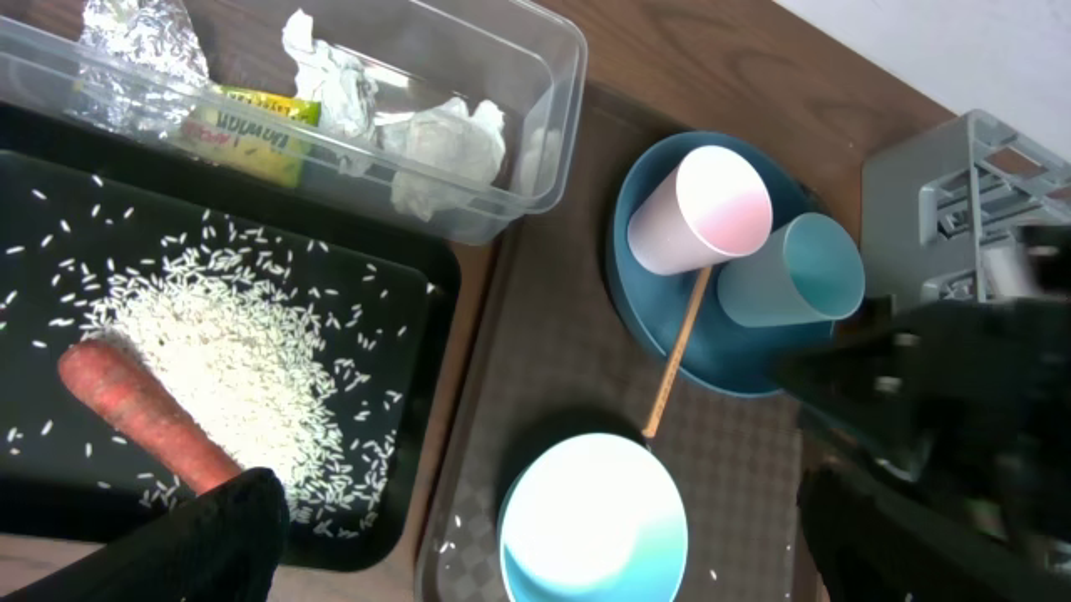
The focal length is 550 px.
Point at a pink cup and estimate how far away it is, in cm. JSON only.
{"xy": [700, 223], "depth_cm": 35.2}
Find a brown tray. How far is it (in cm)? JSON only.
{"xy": [563, 365], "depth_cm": 37.9}
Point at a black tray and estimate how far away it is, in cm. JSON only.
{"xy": [57, 153], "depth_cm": 29.4}
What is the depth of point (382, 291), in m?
0.345
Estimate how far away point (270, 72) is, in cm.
34.9
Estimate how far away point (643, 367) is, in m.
0.403
